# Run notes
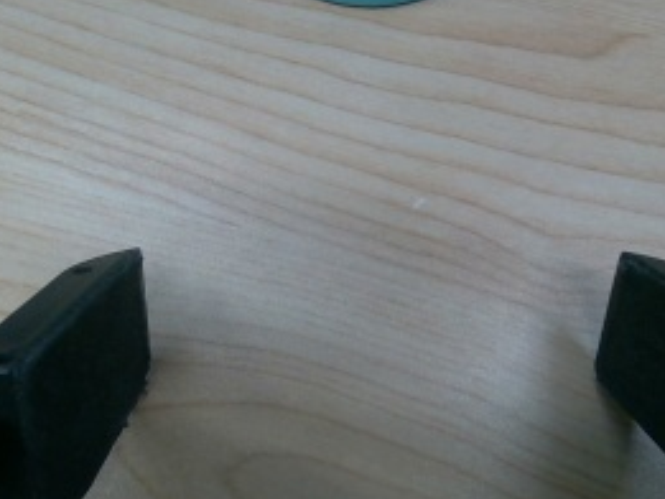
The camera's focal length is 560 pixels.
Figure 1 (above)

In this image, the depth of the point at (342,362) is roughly 99 mm.
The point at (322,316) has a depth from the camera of 103 mm.
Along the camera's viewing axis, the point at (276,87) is 131 mm out.
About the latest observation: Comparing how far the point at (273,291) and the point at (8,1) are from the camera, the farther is the point at (8,1).
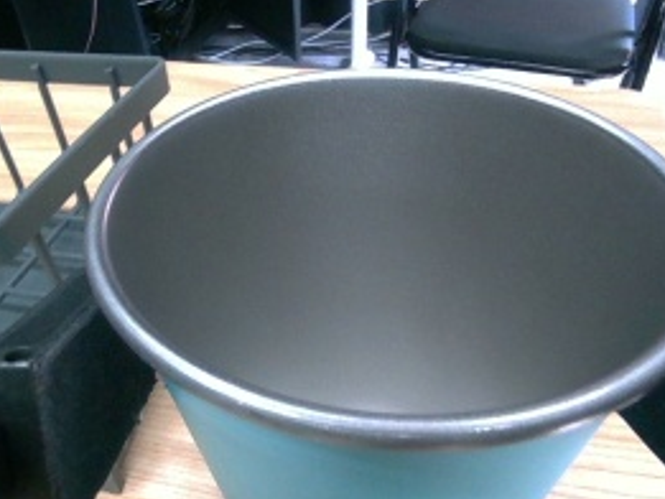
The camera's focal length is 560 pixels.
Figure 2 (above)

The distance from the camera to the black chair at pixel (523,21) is 943 mm.
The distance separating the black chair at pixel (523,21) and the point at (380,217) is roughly 957 mm.
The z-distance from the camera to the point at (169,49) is 1798 mm.
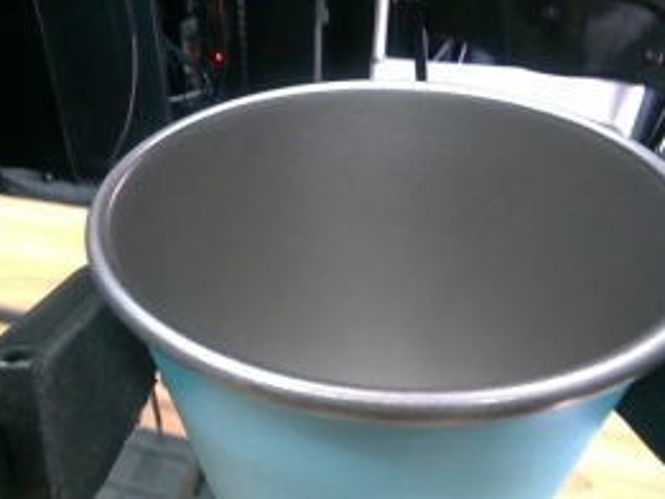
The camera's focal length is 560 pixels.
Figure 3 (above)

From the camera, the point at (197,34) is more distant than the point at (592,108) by 251 mm.
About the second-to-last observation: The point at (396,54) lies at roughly 1033 mm from the camera.
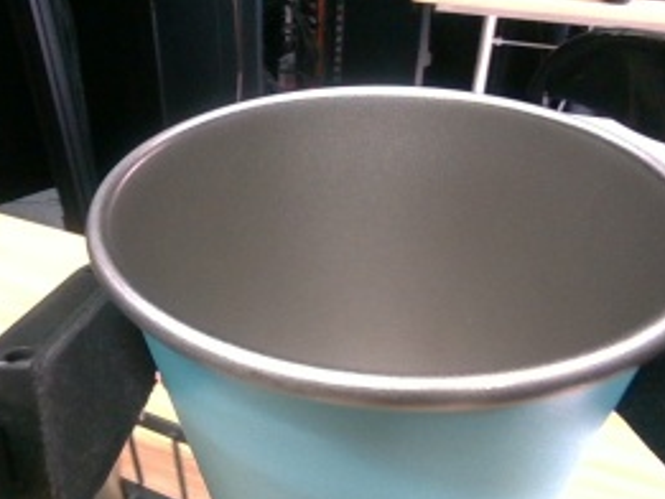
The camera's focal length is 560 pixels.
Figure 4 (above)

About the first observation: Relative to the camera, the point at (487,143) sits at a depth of 123 mm.
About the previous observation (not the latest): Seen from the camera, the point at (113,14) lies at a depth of 1345 mm.
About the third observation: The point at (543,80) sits 1644 mm from the camera.
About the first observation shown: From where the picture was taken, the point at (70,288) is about 69 mm away.
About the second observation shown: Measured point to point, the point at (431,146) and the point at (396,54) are 983 mm apart.
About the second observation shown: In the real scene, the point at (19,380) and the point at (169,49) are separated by 1930 mm, point to point.
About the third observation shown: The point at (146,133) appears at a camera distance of 1511 mm.
